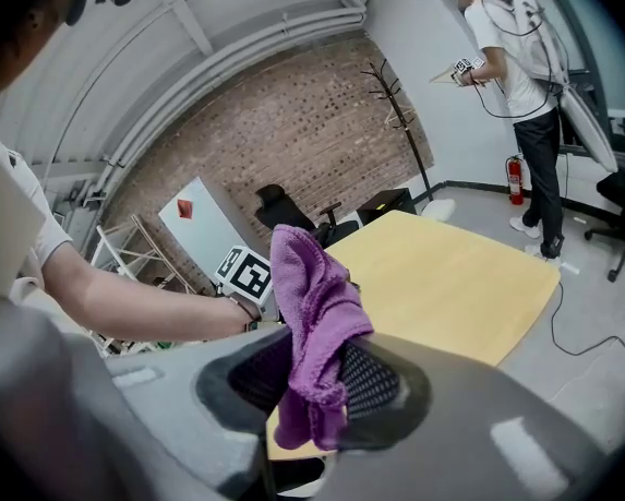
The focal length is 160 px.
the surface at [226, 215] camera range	1291 mm
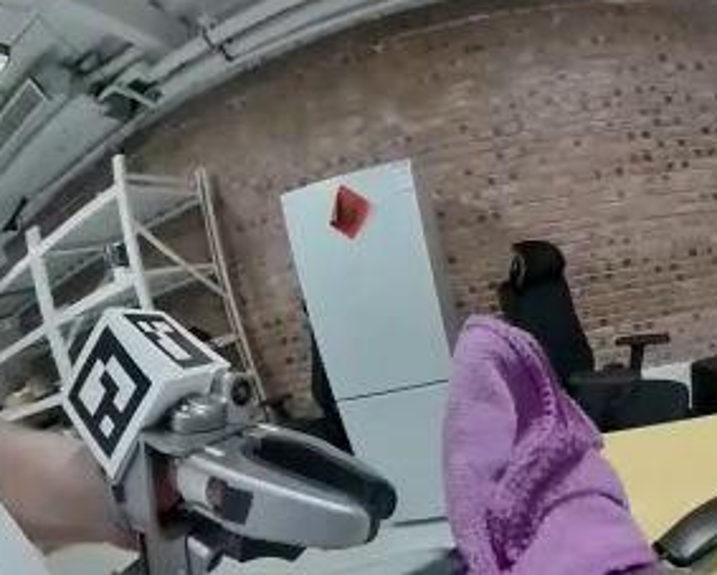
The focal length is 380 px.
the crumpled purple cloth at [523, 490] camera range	79 mm
